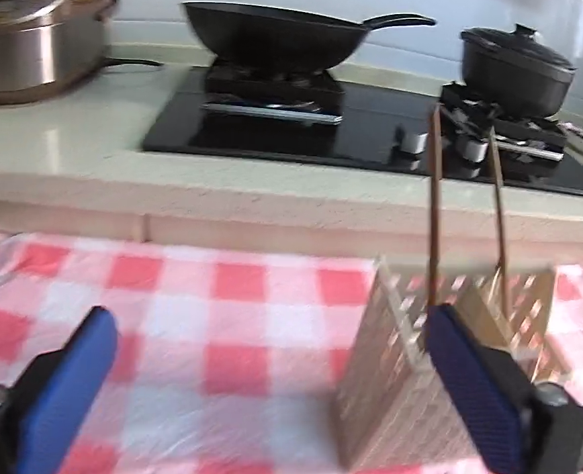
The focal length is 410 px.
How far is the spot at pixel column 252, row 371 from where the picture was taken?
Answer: 0.346 m
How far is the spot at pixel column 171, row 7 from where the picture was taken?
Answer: 0.810 m
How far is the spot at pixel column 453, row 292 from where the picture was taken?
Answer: 0.271 m
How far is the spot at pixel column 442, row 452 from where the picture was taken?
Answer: 0.268 m
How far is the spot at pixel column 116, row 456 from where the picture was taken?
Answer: 0.255 m
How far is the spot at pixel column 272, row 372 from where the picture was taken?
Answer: 0.348 m
